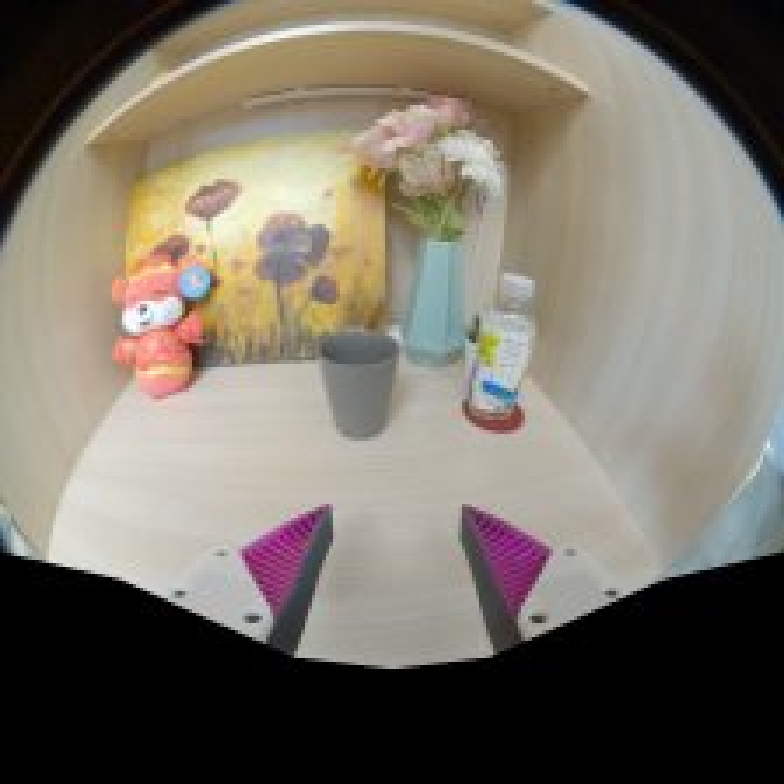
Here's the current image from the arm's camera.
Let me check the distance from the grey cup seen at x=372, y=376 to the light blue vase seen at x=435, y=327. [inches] Close to 7.2 in.
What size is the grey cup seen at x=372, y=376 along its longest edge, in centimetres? Maybe 12.4 cm.
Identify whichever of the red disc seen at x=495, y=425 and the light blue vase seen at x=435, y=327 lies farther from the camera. I think the light blue vase.
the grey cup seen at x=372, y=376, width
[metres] Probably around 0.063 m.
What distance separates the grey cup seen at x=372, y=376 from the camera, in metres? The camera is 0.289 m from the grey cup seen at x=372, y=376.
